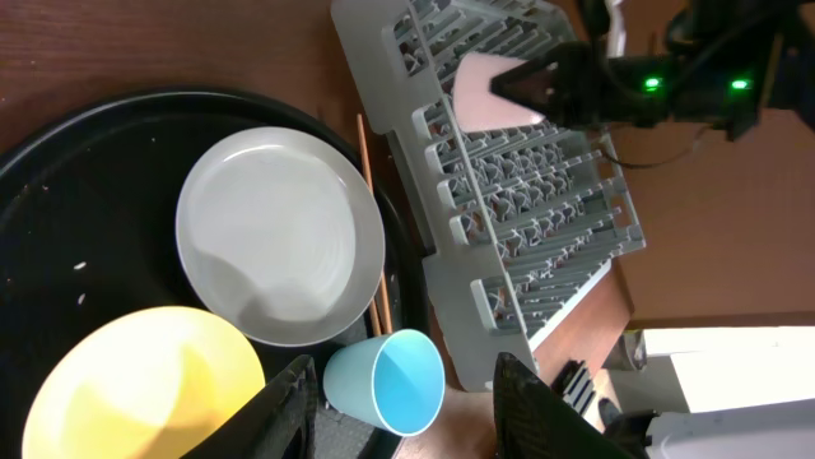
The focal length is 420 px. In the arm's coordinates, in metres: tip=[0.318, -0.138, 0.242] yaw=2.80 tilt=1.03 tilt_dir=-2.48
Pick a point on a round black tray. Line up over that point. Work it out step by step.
Round black tray: at (92, 176)
Where the gripper would land: (152, 375)
Gap right in the image ≈ -0.061 m
Gap up in the image ≈ 0.125 m
Image right, in the arm's axes = (cos(yaw), sin(yaw)) = (cos(2.80), sin(2.80)) = (-0.942, 0.335)
Image up, in the arm's axes = (-sin(yaw), cos(yaw)) = (-0.335, -0.942)
Move = gap right * image right + gap up * image up = -0.061 * (-0.942, 0.335) + 0.125 * (-0.335, -0.942) = (0.016, -0.138) m
Goal = tip + move = (0.318, -0.138) + (0.016, -0.138) = (0.334, -0.276) m
Length of the move = sqrt(0.016^2 + (-0.138)^2) = 0.139 m
Lined up already (within 0.02 m)? 0.139 >= 0.02, so no
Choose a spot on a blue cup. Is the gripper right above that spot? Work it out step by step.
Blue cup: at (383, 378)
Where the gripper would land: (152, 375)
Gap right in the image ≈ 0.179 m
Gap up in the image ≈ 0.001 m
Image right, in the arm's axes = (cos(yaw), sin(yaw)) = (cos(2.80), sin(2.80)) = (-0.942, 0.335)
Image up, in the arm's axes = (-sin(yaw), cos(yaw)) = (-0.335, -0.942)
Move = gap right * image right + gap up * image up = 0.179 * (-0.942, 0.335) + 0.001 * (-0.335, -0.942) = (-0.169, 0.059) m
Goal = tip + move = (0.318, -0.138) + (-0.169, 0.059) = (0.149, -0.079) m
Length of the move = sqrt((-0.169)^2 + 0.059^2) = 0.179 m
Lined up (within 0.02 m)? 0.179 >= 0.02, so no
